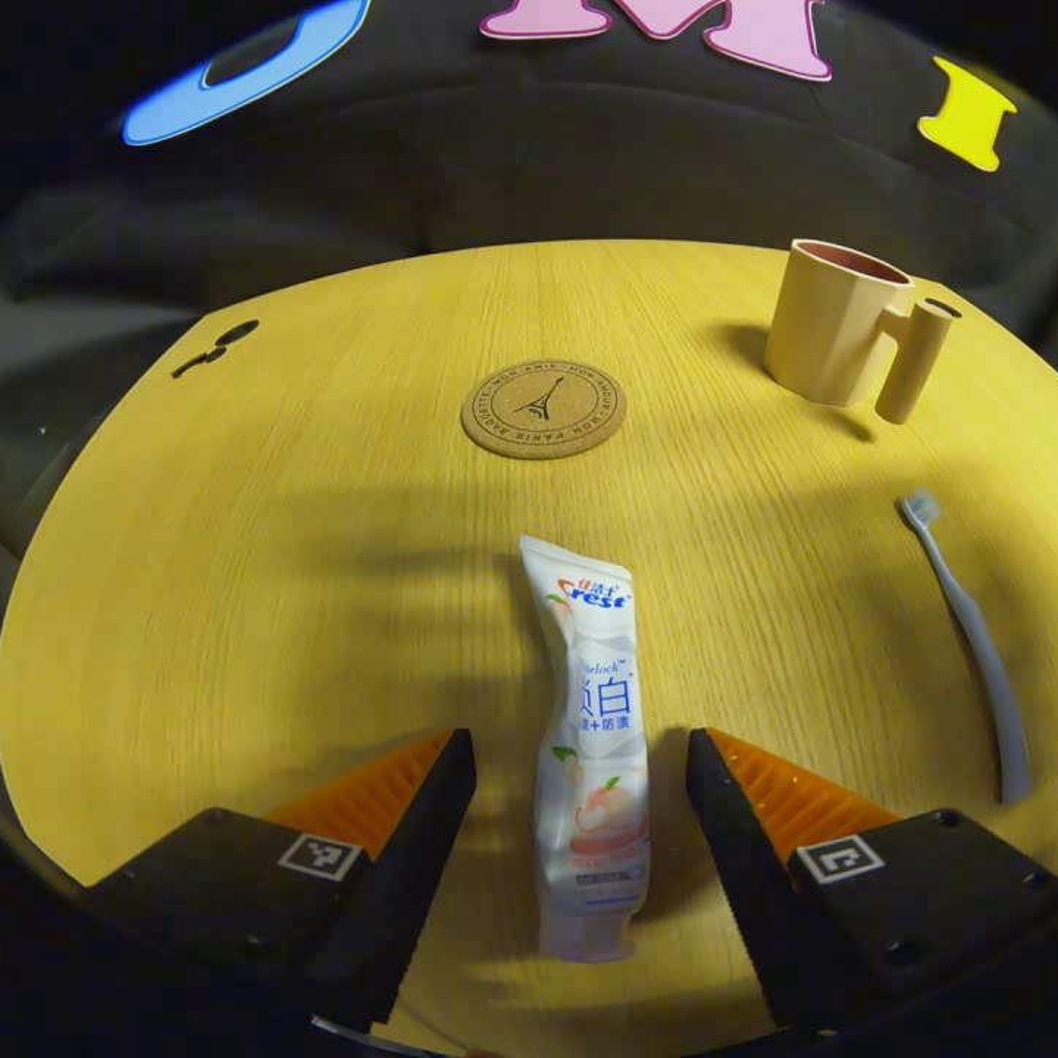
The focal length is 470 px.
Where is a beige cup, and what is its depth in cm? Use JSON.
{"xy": [844, 303], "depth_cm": 19.9}
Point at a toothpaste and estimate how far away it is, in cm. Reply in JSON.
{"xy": [589, 619], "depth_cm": 14.8}
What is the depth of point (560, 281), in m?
0.361
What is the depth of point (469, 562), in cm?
19.3
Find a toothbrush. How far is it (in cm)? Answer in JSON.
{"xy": [916, 509], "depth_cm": 20.2}
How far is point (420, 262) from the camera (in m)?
0.416
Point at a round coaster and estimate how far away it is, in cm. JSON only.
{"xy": [544, 409], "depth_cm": 24.8}
